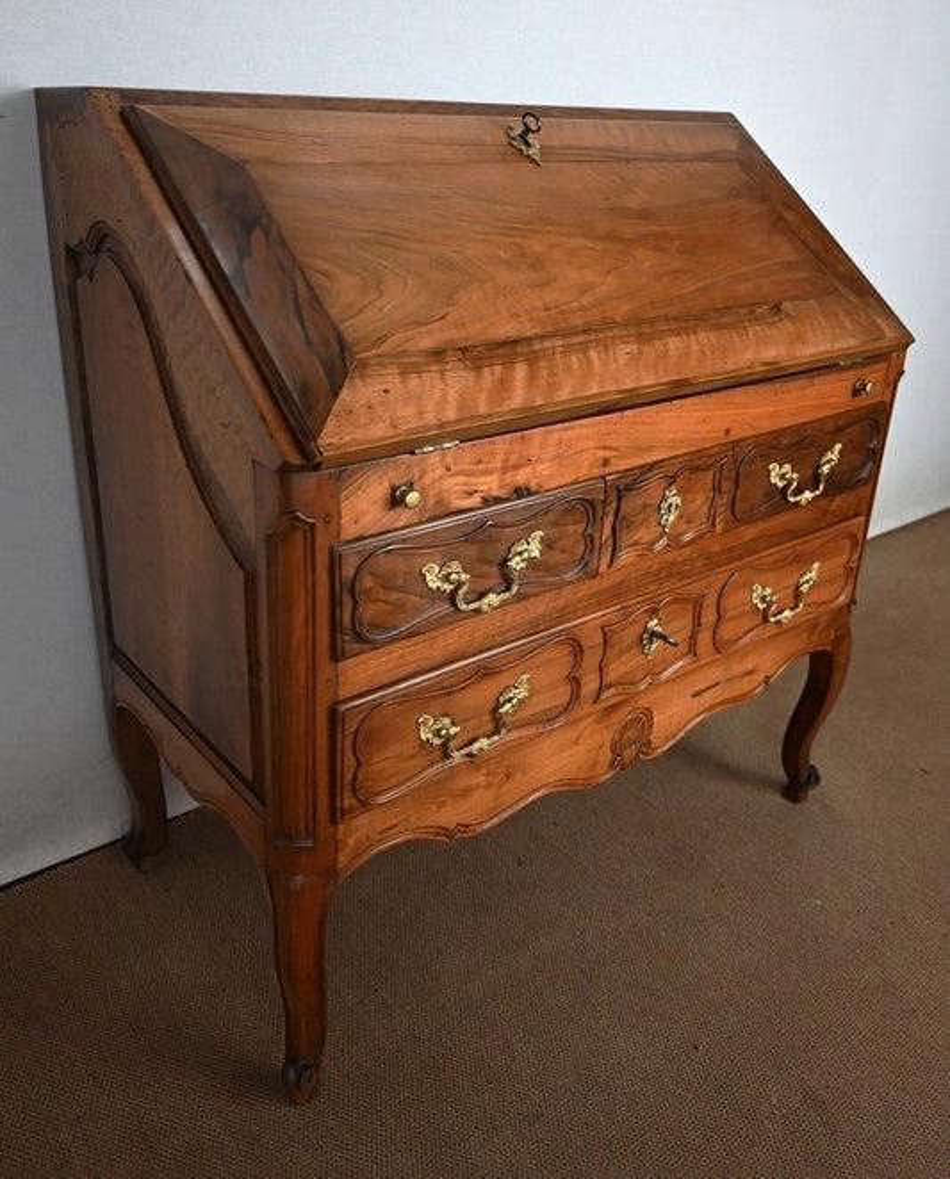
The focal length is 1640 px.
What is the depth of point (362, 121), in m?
2.002
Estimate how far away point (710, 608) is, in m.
2.285
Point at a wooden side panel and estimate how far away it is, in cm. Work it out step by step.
Position in the image: (159, 515)
Edge pixels: (90, 237), (245, 777)
Apparent size = sqrt((245 - 90)^2 + (777 - 237)^2) = 562 px
True size ≈ 67.7 cm
Depth = focal length * true size / apparent size = 1640 * 67.7 / 562 = 197.6 cm
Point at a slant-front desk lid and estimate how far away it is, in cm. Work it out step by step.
Position in the image: (498, 260)
Edge pixels: (182, 223), (888, 308)
Apparent size = sqrt((888 - 182)^2 + (308 - 223)^2) = 711 px
True size ≈ 85.5 cm
Depth = focal length * true size / apparent size = 1640 * 85.5 / 711 = 197.2 cm
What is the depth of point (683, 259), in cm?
216.5
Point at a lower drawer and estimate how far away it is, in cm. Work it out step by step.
Position in the image: (578, 679)
Edge pixels: (339, 782), (856, 561)
Apparent size = sqrt((856 - 339)^2 + (782 - 561)^2) = 562 px
True size ≈ 72.5 cm
Depth = focal length * true size / apparent size = 1640 * 72.5 / 562 = 211.6 cm
